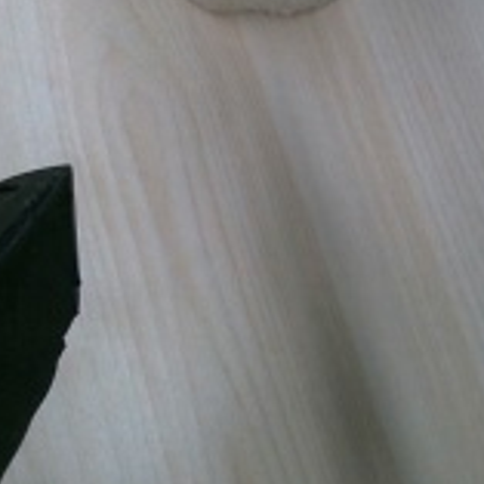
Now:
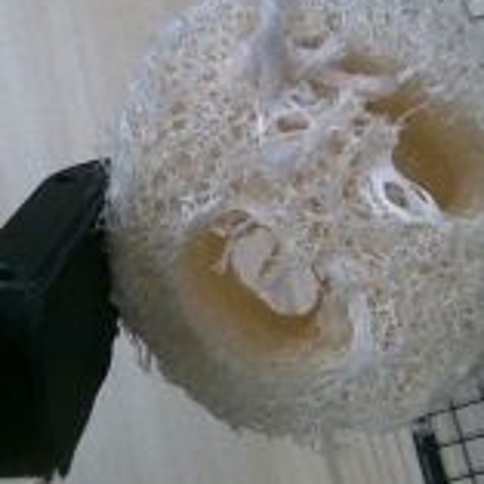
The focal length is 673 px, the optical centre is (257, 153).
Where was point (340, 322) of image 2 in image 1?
out of view
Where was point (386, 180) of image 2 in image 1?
out of view
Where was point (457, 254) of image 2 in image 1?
out of view
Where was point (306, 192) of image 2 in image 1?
out of view
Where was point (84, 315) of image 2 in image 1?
on the gripper
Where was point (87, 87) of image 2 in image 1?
out of view
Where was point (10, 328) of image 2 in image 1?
on the gripper
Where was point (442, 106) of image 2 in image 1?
out of view
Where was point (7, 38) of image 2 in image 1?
out of view
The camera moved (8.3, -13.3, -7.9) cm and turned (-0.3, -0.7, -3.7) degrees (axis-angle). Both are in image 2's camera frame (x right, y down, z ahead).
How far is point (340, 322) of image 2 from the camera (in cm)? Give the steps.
Match in image 1: out of view, so can't triangulate
Depth by eye ≈ 7.7 cm
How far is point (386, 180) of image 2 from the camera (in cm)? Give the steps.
Match in image 1: out of view, so can't triangulate
Depth by eye ≈ 7.5 cm
